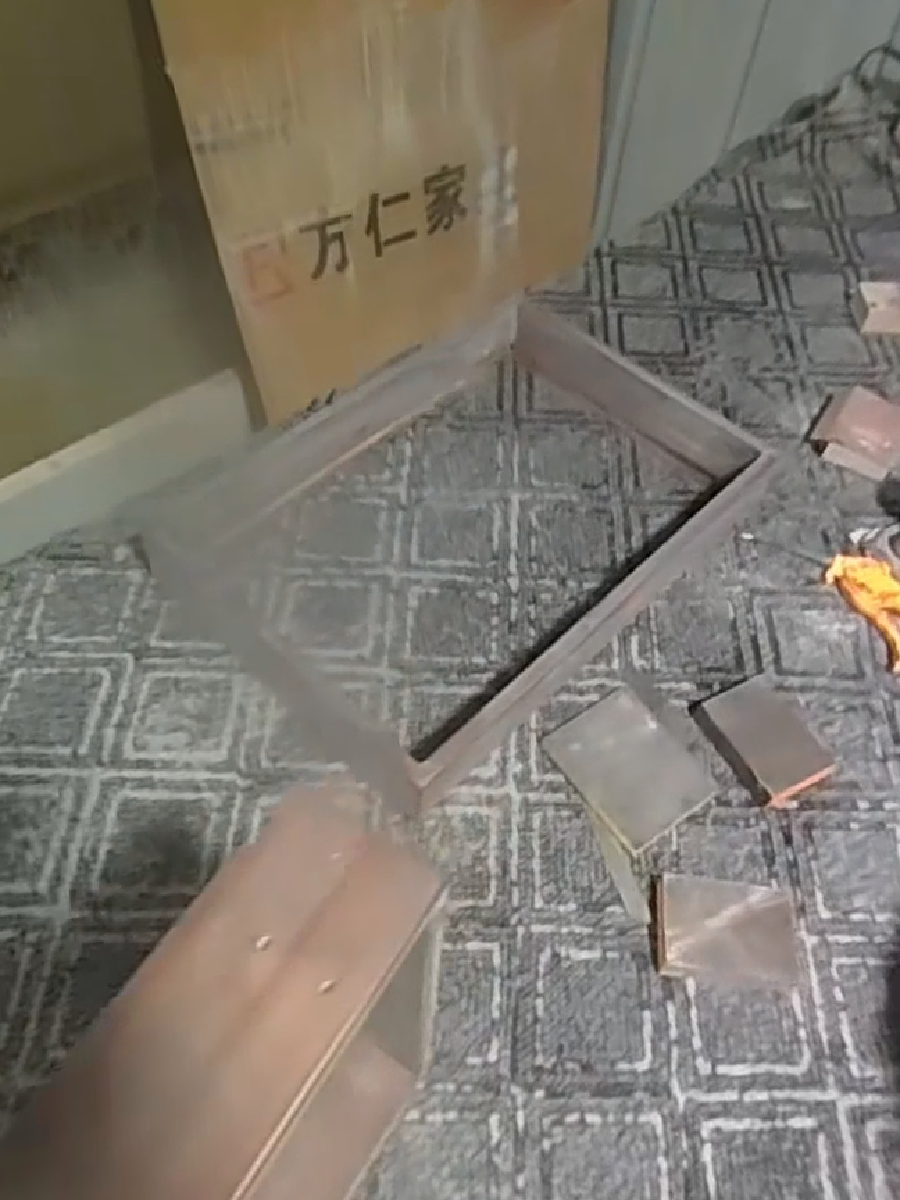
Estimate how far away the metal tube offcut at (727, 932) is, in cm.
71.3
